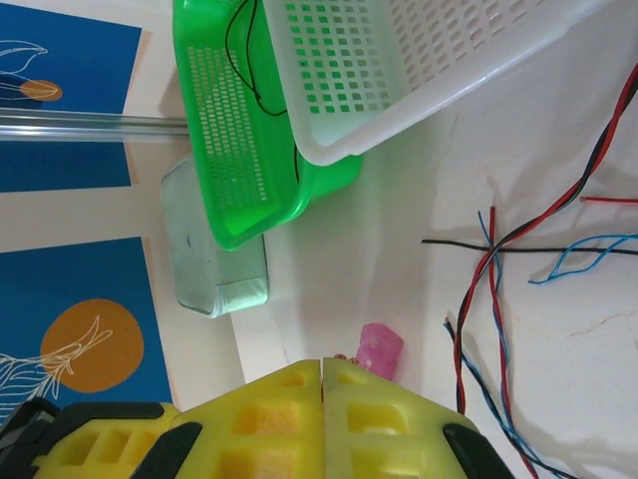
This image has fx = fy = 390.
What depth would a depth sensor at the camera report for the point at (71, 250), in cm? The camera is 71.5 cm from the point at (71, 250).
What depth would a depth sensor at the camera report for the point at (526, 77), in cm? The camera is 26.7 cm from the point at (526, 77).
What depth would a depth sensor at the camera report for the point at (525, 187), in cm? The camera is 27.7 cm from the point at (525, 187).
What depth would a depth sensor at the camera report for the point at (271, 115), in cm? The camera is 52.6 cm from the point at (271, 115).
